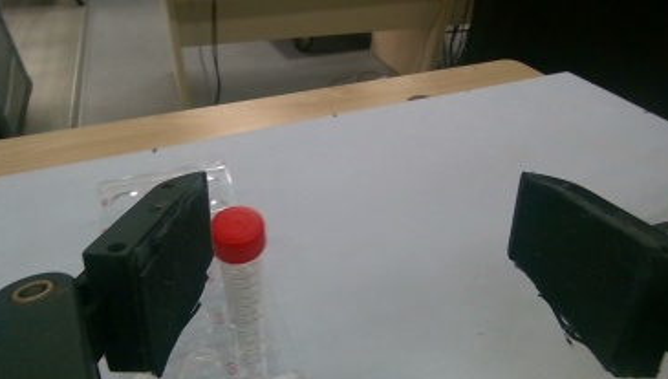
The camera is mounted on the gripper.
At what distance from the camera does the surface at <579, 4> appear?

about 110.0 cm

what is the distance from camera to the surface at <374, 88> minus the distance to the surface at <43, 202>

about 24.4 cm

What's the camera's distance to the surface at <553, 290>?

about 8.9 cm

